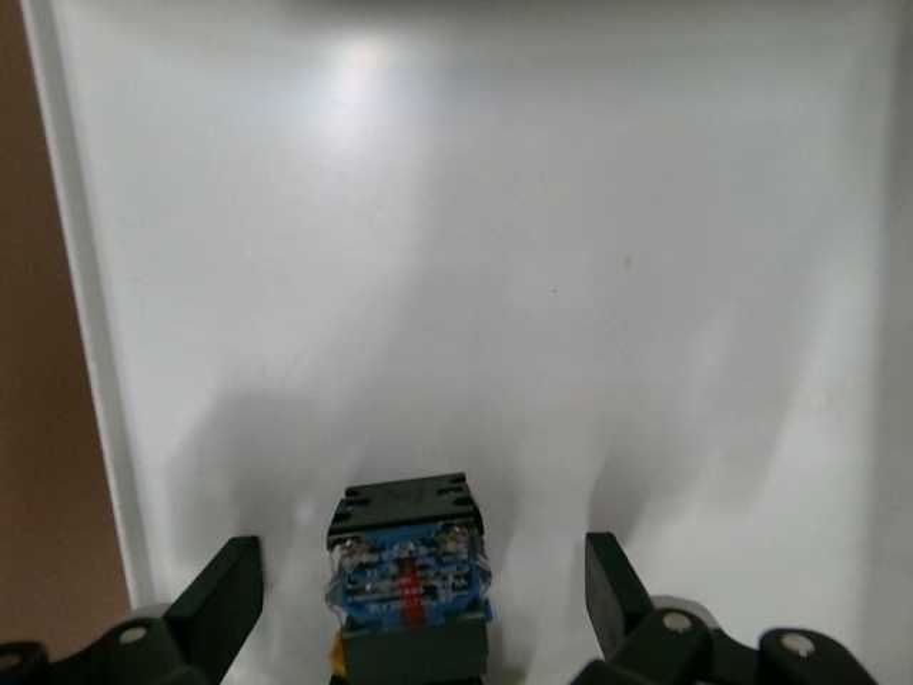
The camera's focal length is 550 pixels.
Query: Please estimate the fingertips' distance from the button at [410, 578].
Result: 4.0 cm
